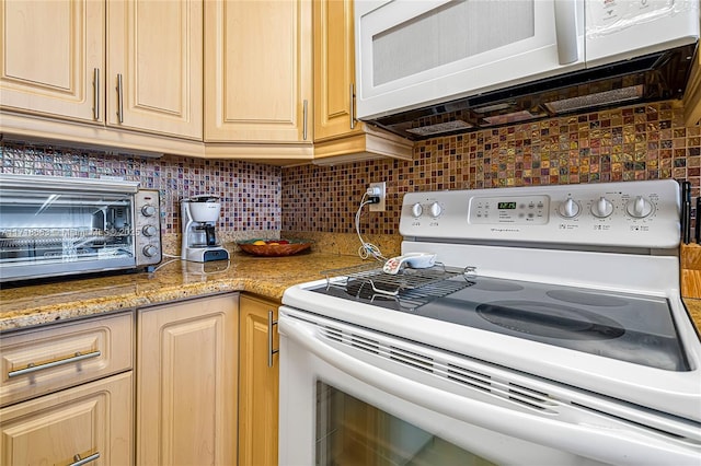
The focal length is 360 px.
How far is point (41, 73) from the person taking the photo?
1010 millimetres

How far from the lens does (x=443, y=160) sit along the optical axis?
52.4 inches

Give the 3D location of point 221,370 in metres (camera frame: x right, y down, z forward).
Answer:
(-0.37, 0.40, 1.04)

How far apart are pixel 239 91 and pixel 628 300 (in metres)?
1.36

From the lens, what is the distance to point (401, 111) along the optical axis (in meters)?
1.07

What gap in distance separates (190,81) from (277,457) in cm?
126

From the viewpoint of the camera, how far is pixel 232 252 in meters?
1.71

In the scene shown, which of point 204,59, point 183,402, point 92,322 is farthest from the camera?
point 204,59

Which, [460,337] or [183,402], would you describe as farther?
[183,402]

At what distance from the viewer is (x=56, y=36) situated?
1.03 metres

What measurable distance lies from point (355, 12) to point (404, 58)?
266 millimetres

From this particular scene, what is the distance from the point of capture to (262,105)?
136 cm

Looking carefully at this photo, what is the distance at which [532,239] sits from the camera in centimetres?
101

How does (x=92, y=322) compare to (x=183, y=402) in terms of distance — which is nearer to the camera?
(x=92, y=322)

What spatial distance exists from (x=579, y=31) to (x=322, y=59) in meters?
0.84

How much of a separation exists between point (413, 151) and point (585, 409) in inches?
43.7

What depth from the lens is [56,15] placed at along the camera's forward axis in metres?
1.03

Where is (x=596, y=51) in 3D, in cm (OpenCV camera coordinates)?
(50, -37, 73)

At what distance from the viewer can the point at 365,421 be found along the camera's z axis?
2.48 ft

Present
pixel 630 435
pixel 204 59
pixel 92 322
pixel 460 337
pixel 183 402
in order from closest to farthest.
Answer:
pixel 630 435 → pixel 460 337 → pixel 92 322 → pixel 183 402 → pixel 204 59

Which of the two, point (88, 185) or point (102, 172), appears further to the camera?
point (102, 172)

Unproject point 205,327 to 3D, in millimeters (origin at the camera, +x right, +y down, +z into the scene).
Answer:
(-404, 264, 1002)

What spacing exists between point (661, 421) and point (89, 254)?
126 centimetres
